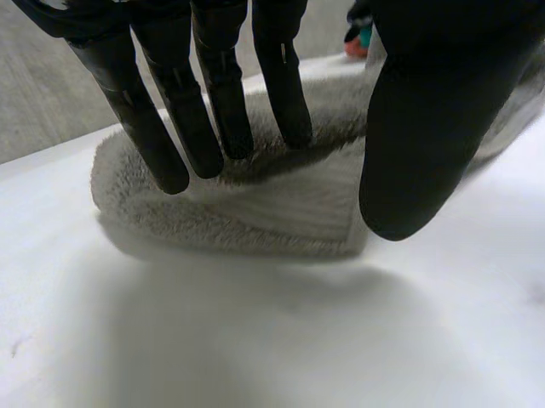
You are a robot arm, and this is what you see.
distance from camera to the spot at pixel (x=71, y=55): 56 centimeters.
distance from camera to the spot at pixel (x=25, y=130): 54 centimeters.
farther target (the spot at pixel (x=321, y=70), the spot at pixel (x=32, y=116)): The spot at pixel (x=321, y=70).
